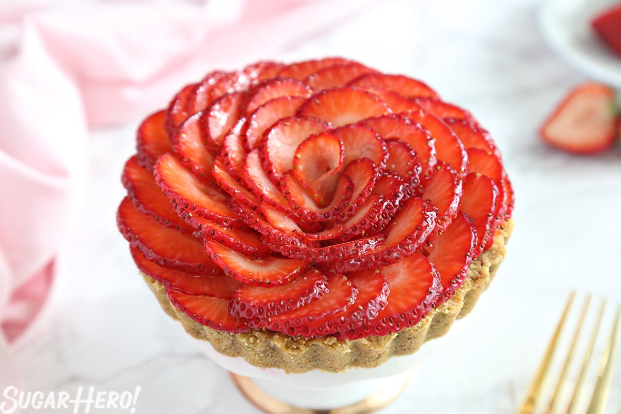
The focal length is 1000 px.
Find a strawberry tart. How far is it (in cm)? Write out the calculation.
Pixel: (316, 212)
Edges: (120, 204), (512, 222)
Size in the image = sqrt((512 - 120)^2 + (222 - 204)^2) = 392 px
Real size: about 11.3 cm
Depth = focal length * real size / size in the image = 1000 * 11.3 / 392 = 28.8 cm
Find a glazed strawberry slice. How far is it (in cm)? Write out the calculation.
Pixel: (188, 280)
Edges: (136, 265), (234, 290)
Size in the image = sqrt((234 - 136)^2 + (290 - 265)^2) = 101 px
Real size: about 2.9 cm
Depth = focal length * real size / size in the image = 1000 * 2.9 / 101 = 28.7 cm
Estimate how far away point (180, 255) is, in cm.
28.5
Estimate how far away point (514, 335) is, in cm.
35.5
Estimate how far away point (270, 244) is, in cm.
27.8
